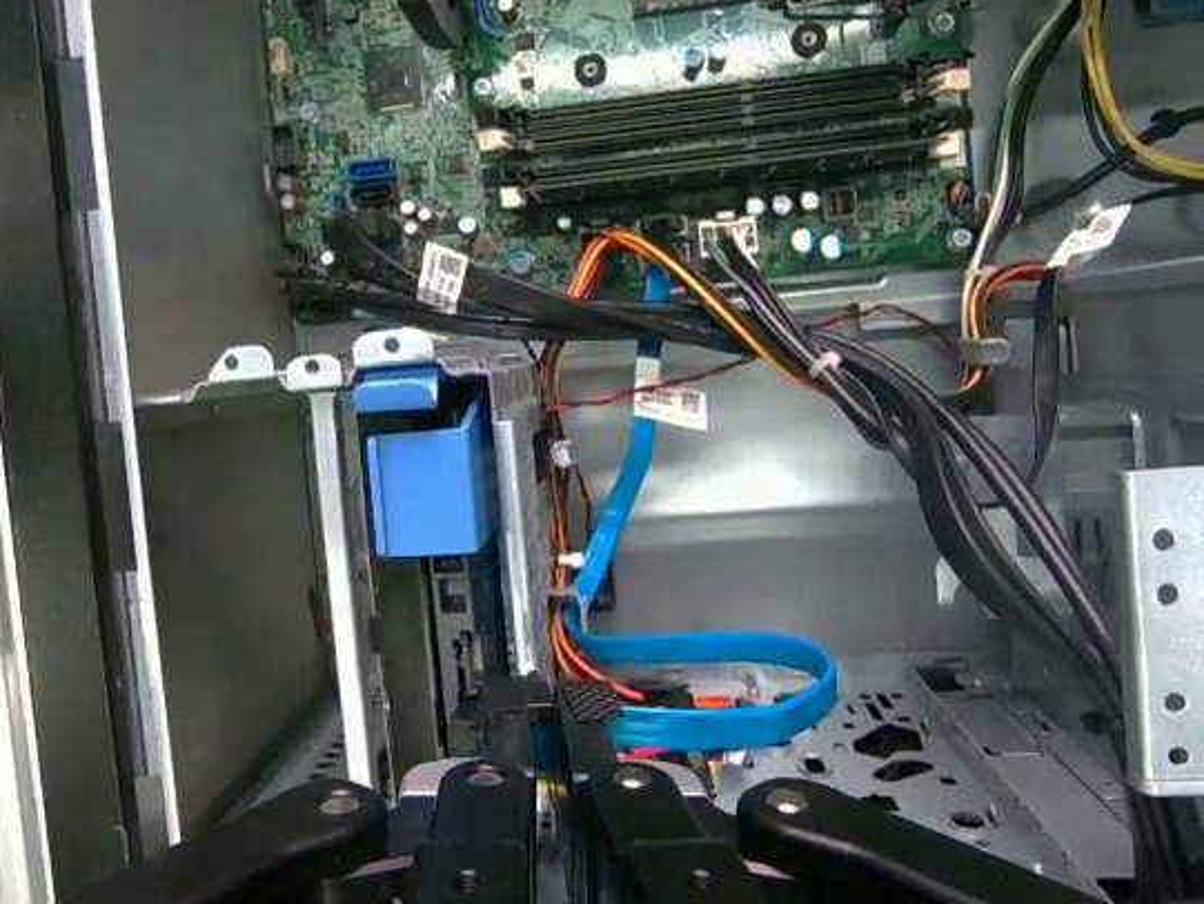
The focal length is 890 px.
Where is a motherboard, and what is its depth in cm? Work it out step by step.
Location: (544, 41)
Endpoints: (268, 60), (964, 60)
Apparent size = 964 - 268 = 696 px
Actual size: about 24.3 cm
Distance from the camera = focal length * actual size / apparent size = 890 * 24.3 / 696 = 31.1 cm
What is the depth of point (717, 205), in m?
0.304
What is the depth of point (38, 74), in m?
0.179
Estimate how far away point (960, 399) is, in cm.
27.1
